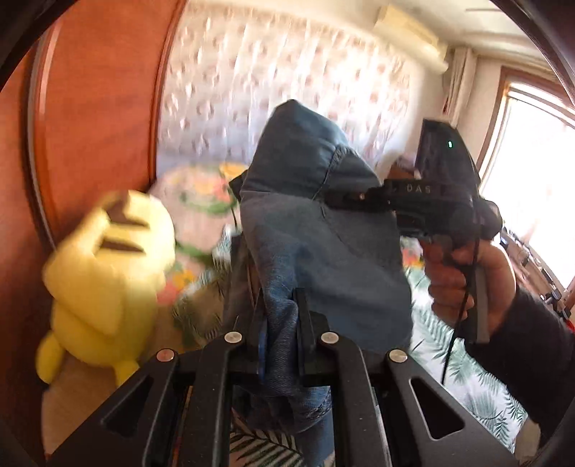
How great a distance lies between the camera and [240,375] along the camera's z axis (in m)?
0.067

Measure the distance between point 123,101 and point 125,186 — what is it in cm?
33.9

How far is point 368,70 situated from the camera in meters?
1.421

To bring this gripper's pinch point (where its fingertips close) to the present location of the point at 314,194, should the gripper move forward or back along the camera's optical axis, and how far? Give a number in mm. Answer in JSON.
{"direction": "forward", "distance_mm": 56}

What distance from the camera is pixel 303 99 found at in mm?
1589

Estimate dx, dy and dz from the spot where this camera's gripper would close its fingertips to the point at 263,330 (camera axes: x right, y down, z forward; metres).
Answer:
(-0.008, 0.001, -0.044)

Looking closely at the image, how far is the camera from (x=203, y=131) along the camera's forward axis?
1.659m

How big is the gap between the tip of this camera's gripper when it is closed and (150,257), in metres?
0.382

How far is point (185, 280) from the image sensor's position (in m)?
0.488

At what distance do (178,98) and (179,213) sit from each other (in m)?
1.442

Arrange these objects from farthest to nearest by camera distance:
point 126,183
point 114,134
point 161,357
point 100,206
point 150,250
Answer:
point 126,183, point 114,134, point 150,250, point 100,206, point 161,357

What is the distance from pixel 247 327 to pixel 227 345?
0.049 ft

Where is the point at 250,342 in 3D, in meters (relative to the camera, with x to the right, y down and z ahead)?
(-0.012, 0.038, 0.079)

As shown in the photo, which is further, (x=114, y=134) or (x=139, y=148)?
(x=139, y=148)

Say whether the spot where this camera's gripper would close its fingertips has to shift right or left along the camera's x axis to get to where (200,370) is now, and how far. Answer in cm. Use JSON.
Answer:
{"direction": "left", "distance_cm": 2.6}

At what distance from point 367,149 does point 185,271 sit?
6.387 feet

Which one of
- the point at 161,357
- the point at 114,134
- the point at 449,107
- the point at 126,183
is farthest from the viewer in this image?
the point at 449,107

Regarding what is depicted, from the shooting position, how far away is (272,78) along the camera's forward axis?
1451 millimetres

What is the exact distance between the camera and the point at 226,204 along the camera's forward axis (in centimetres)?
84.6

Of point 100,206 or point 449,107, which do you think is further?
point 449,107

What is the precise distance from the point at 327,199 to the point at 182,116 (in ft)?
6.325

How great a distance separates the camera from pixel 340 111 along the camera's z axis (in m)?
1.662

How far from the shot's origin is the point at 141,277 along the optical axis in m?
0.354

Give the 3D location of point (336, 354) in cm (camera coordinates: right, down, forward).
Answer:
(1.9, 3.9, 7.0)

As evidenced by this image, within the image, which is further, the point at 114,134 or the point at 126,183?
the point at 126,183

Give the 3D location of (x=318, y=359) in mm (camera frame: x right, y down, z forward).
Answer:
(13, 42, 71)

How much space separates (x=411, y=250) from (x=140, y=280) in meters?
1.182
